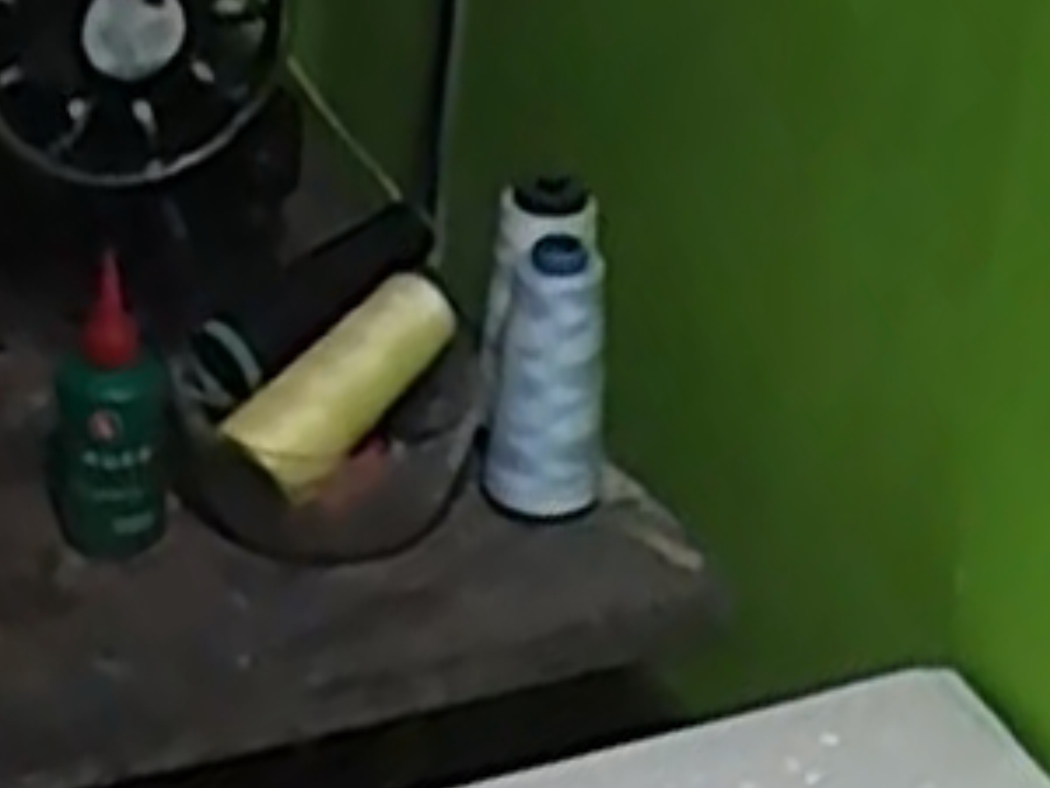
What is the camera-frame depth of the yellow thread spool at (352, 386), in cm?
94.3
